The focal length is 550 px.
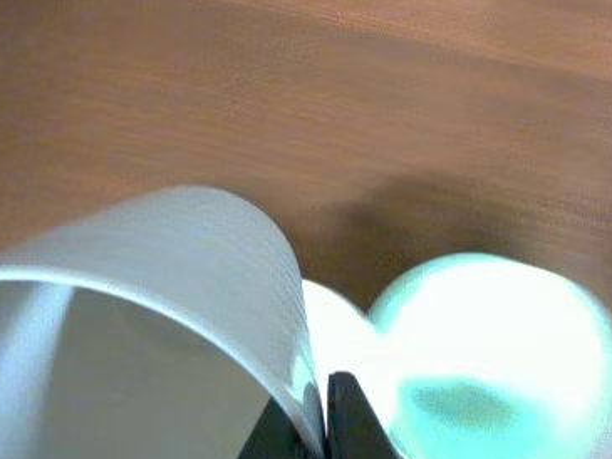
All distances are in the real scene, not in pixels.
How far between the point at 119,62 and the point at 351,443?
31.6 centimetres

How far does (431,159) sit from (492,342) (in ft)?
0.380

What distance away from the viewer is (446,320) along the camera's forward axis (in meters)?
0.327

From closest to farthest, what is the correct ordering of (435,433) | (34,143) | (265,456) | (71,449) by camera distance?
(265,456) < (71,449) < (435,433) < (34,143)

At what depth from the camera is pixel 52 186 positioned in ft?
1.110

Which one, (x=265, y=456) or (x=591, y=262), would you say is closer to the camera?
(x=265, y=456)

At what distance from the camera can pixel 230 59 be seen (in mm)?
328

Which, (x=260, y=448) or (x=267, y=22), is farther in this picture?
(x=267, y=22)

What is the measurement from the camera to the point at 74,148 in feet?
1.103

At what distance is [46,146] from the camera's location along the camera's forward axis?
1.107 ft

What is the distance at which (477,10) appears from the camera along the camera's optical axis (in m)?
0.318

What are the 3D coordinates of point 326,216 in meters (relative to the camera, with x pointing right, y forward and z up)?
(0.012, 0.330, 0.008)

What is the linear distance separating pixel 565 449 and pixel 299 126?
231 mm

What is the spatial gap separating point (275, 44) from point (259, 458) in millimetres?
295

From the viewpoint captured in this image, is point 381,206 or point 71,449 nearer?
point 71,449

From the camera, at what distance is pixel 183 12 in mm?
328

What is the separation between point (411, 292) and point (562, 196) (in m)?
0.107

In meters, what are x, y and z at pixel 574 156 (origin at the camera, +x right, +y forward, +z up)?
(0.161, 0.319, 0.044)

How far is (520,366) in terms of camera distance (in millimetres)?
326

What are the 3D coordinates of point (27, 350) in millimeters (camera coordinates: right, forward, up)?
(-66, 131, -29)

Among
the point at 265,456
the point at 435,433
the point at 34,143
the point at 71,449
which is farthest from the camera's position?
the point at 34,143

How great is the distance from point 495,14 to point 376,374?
0.732ft

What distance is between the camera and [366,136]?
0.326m
